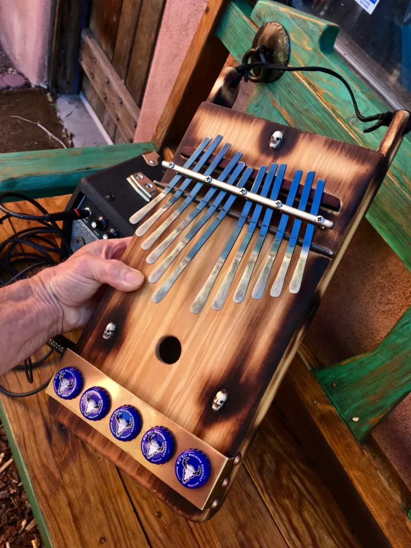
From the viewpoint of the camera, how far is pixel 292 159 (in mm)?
628

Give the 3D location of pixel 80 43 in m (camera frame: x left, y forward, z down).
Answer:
(0.66, 2.16, -1.22)

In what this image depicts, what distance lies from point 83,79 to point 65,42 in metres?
0.23

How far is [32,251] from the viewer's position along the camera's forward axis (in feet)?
3.29

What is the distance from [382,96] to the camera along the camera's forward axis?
0.80 meters

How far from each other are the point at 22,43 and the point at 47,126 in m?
0.50

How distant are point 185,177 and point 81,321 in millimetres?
337

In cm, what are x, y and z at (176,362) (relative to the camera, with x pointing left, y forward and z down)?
(4, 59, 13)

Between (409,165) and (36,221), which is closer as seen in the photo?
(409,165)

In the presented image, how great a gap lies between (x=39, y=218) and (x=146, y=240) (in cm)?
39

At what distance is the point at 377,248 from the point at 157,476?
569mm

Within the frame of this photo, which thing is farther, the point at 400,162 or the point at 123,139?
the point at 123,139

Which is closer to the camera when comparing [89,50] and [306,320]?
[306,320]

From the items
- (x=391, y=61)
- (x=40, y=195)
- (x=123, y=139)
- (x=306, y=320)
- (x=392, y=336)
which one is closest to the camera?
(x=306, y=320)

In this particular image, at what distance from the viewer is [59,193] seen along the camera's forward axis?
1.08m

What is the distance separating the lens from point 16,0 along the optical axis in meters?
2.20

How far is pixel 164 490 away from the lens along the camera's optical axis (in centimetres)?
55

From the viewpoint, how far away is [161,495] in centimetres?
55

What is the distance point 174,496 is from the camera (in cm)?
55

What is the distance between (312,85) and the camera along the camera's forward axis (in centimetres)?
78

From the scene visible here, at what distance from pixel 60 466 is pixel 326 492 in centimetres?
51

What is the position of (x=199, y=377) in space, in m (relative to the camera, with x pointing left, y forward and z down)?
(0.01, 0.57, 0.14)

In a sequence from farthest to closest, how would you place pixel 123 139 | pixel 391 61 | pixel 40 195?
pixel 123 139, pixel 40 195, pixel 391 61
